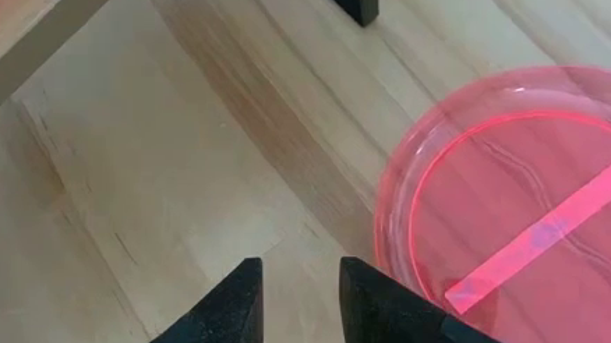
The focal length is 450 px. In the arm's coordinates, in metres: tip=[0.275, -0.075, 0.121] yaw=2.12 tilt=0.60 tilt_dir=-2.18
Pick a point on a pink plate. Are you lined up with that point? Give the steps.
Pink plate: at (546, 227)
Spot straight below the gripper: (351, 277)
Offset right in the image ≈ 0.093 m
Offset up in the image ≈ 0.023 m
Image right, in the arm's axes = (cos(yaw), sin(yaw)) = (cos(2.12), sin(2.12)) = (-0.522, 0.853)
Image up, in the arm's axes = (-sin(yaw), cos(yaw)) = (-0.853, -0.522)
Move = offset right × image right + offset up × image up = 0.093 × (-0.522, 0.853) + 0.023 × (-0.853, -0.522) = (-0.068, 0.067) m
New position = tip + move = (0.275, -0.075) + (-0.068, 0.067) = (0.207, -0.008) m
Distance to move = √((-0.068)² + 0.067²) = 0.095 m
Lined up (within 0.02 m)? 0.095 ≥ 0.02, so no
